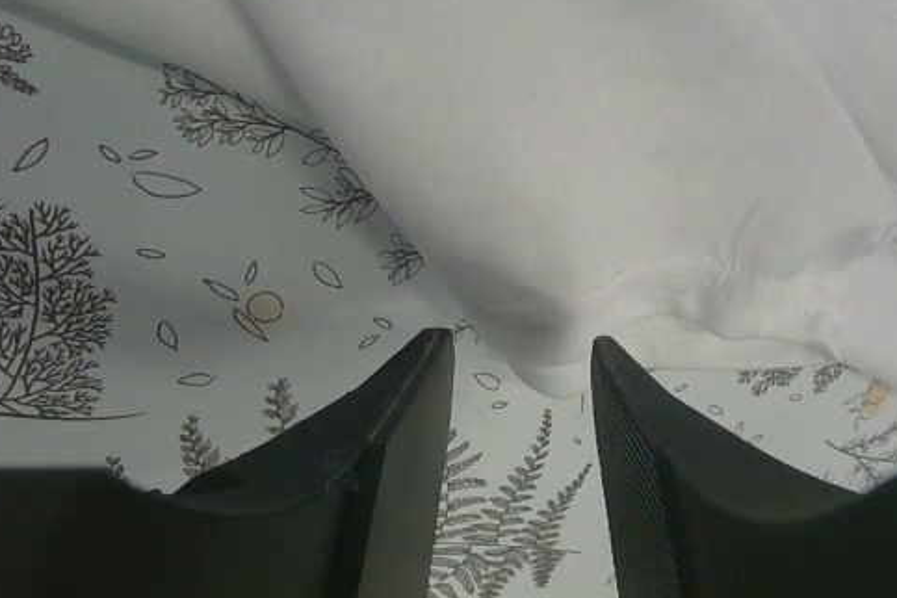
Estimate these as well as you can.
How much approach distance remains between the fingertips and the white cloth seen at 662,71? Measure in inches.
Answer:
1.6
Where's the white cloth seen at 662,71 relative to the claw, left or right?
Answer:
right
